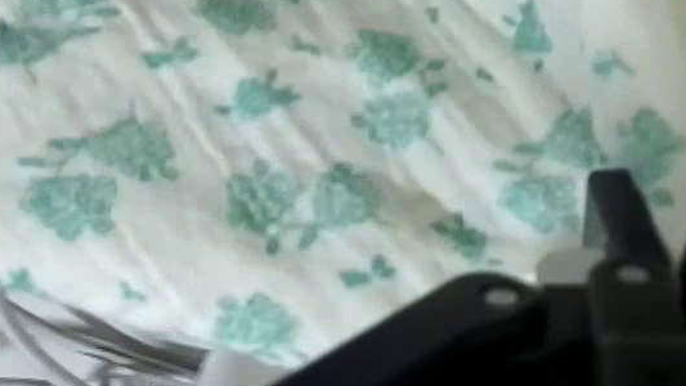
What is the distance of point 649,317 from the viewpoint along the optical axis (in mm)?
115

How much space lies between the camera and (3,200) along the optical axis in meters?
0.181

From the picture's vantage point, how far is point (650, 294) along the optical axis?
121 mm

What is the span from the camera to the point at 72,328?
0.517 meters

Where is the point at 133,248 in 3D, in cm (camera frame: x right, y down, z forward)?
(-3.8, 1.0, 18.0)

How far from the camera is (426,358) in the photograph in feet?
0.355

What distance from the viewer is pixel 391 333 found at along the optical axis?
114 mm

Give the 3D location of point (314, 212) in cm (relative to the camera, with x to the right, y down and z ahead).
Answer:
(-0.5, 0.4, 18.4)

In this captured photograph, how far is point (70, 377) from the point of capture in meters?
0.498

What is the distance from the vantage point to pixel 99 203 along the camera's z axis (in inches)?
7.20

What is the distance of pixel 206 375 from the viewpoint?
0.507 meters
